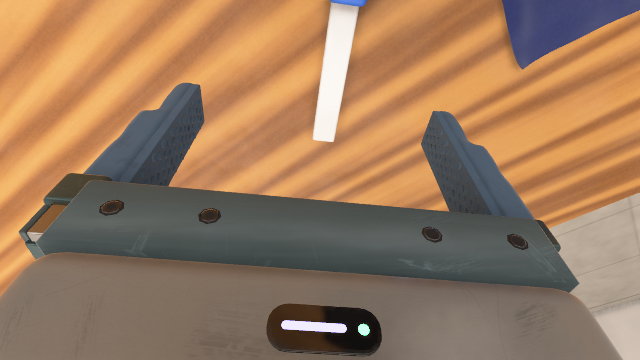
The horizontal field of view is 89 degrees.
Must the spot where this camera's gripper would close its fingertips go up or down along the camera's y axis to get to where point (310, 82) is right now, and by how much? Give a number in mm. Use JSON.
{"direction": "up", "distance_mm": 39}

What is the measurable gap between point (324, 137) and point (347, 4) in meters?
0.10

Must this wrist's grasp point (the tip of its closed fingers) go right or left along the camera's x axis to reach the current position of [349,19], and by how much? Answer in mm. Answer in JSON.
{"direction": "right", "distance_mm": 20}

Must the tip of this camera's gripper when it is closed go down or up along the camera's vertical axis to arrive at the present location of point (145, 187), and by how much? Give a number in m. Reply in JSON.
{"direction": "down", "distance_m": 0.034}

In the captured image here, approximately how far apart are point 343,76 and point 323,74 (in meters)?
0.01

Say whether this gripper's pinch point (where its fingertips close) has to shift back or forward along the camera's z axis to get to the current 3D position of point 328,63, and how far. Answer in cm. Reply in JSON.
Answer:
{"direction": "forward", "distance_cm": 6.4}

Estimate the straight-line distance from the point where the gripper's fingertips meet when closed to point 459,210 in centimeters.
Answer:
7.9

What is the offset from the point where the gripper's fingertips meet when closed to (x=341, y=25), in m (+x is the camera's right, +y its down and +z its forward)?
(0.015, -0.068, 0.048)

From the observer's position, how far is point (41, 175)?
287mm

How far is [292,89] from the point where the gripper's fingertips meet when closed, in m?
0.09

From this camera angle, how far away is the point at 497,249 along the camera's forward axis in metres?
0.07

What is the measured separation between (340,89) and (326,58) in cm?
2.5

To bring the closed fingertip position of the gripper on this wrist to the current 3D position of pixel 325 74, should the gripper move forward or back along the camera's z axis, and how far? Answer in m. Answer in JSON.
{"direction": "forward", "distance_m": 0.068}

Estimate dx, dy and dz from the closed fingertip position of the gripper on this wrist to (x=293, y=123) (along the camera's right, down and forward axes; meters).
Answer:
(-0.020, -0.013, 0.097)

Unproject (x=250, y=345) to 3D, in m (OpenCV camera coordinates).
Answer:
(-0.011, 0.026, 0.051)

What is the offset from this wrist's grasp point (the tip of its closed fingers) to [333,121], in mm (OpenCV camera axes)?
(12, -14, 92)

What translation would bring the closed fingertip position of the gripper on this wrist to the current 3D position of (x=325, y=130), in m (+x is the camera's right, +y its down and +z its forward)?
(0.006, -0.008, 0.097)

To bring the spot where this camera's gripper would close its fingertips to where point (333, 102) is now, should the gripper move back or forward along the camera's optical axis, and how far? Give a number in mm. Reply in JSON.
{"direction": "forward", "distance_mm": 82}

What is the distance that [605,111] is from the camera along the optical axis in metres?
0.26

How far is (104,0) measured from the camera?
0.20 meters
